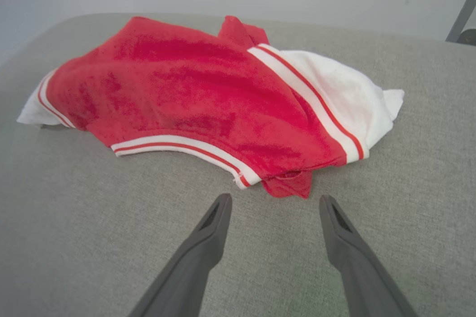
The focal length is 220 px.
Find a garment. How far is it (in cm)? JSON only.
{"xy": [265, 109], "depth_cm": 18.1}
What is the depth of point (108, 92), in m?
0.202
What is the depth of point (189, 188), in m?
0.206
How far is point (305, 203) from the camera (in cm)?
18.8
